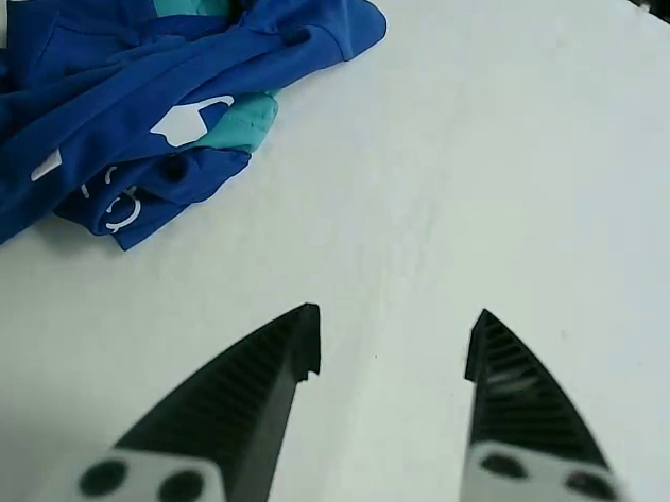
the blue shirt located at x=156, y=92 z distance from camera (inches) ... 8
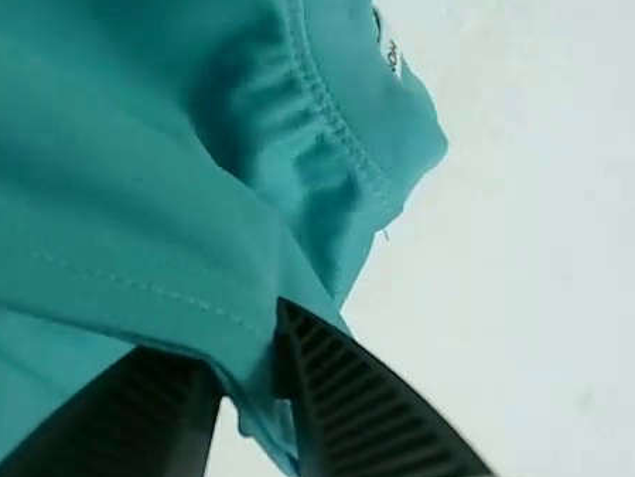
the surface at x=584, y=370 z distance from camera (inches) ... 10
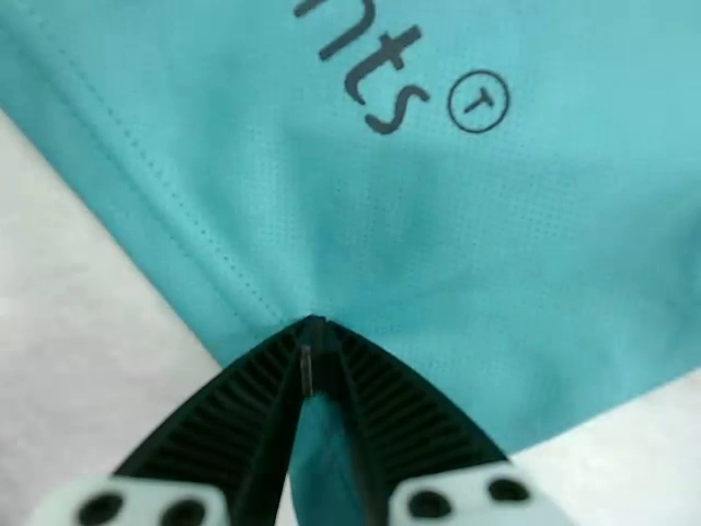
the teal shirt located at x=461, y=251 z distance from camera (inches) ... 5
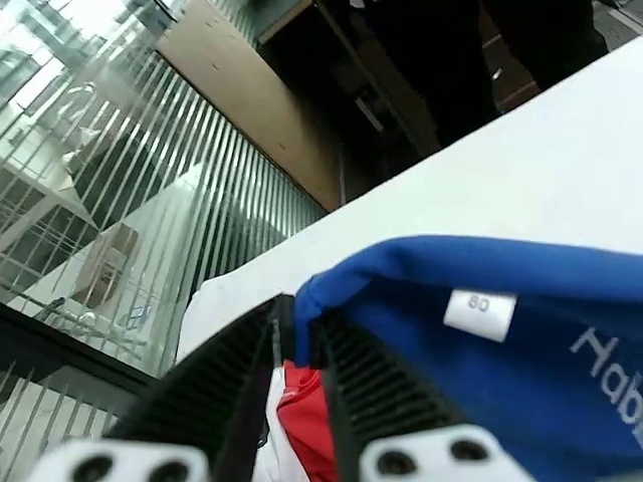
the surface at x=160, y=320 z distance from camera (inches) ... 31
